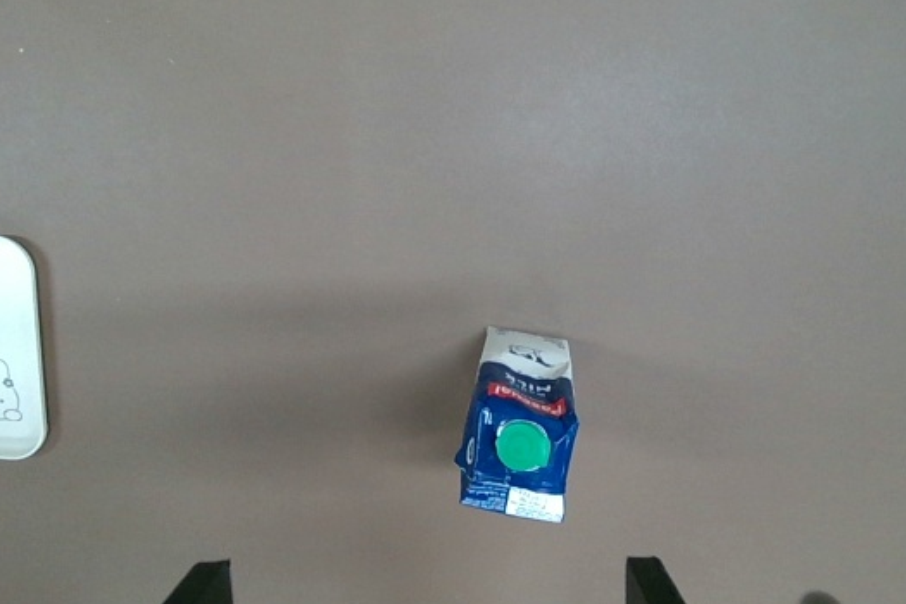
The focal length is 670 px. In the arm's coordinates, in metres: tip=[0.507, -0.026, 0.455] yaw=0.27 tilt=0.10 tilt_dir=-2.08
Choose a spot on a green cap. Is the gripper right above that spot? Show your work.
Green cap: at (525, 446)
Going straight down, the gripper lands at: (490, 301)
Error right in the image ≈ 0.029 m
Error up in the image ≈ -0.064 m
Image right, in the arm's axes = (cos(yaw), sin(yaw)) = (cos(0.27), sin(0.27)) = (0.964, 0.267)
Image up, in the arm's axes = (-sin(yaw), cos(yaw)) = (-0.267, 0.964)
Move = error right × image right + error up × image up = 0.029 × (0.964, 0.267) + (-0.064) × (-0.267, 0.964) = (0.045, -0.054) m
Target = tip + move = (0.507, -0.026) + (0.045, -0.054) = (0.552, -0.080) m
Distance to move = √(0.045² + (-0.054)²) = 0.070 m
Lined up (within 0.02 m)? 0.070 ≥ 0.02, so no
